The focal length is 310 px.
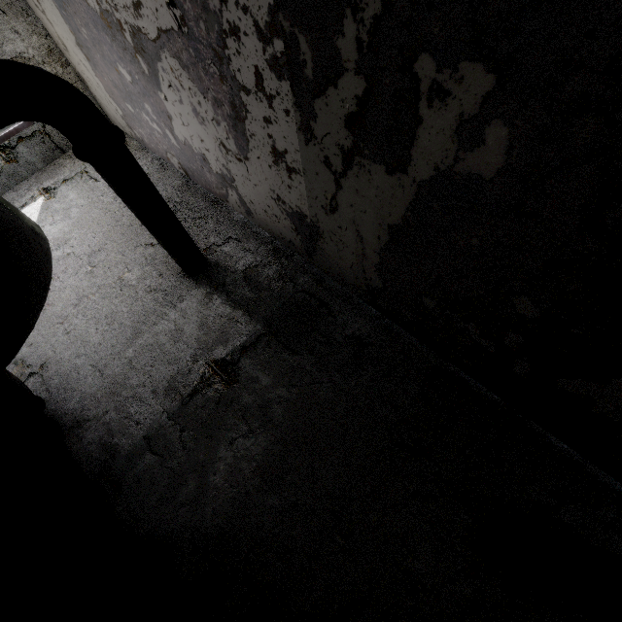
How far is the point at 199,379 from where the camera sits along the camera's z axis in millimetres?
6168

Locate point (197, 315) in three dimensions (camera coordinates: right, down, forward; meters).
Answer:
(-2.47, 0.10, 6.79)

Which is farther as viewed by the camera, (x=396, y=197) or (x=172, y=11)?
(x=172, y=11)

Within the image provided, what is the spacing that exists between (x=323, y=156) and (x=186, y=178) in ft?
20.1

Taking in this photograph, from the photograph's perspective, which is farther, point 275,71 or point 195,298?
point 195,298

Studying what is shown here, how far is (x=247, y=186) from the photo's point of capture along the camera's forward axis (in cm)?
637

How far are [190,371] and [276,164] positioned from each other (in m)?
4.22

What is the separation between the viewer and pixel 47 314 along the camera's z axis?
721 cm

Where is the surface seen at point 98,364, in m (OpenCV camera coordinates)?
(-4.46, 1.13, 6.53)

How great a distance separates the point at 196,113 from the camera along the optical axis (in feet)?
18.3

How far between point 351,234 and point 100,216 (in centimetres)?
732

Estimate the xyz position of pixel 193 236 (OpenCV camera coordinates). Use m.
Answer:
(-2.92, -1.85, 7.75)

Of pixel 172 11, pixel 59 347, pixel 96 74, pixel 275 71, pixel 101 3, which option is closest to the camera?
pixel 275 71

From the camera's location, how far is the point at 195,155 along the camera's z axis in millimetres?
7098

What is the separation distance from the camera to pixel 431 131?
9.09ft

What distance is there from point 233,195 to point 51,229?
17.4 feet

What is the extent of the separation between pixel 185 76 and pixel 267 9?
104 inches

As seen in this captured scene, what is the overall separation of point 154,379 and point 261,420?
2.41 m

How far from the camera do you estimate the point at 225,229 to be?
7.74m

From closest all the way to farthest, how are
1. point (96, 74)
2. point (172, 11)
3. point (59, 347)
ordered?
point (172, 11) → point (59, 347) → point (96, 74)

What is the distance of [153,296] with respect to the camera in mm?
7113

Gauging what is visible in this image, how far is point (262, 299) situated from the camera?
6.79m

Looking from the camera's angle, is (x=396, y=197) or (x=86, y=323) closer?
(x=396, y=197)
